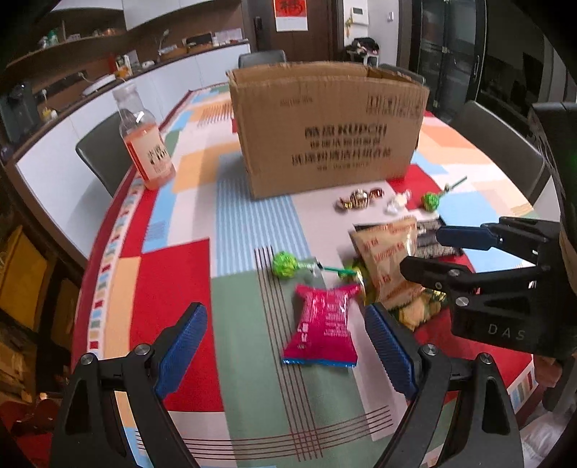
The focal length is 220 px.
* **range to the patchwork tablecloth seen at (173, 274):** 22.4 cm
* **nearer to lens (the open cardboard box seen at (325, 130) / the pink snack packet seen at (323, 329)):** the pink snack packet
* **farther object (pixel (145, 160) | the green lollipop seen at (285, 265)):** pixel (145, 160)
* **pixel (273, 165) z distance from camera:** 24.0 cm
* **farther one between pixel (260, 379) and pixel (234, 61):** pixel (234, 61)
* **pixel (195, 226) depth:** 26.5 cm
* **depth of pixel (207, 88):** 88.2 cm
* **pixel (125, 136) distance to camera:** 24.5 cm
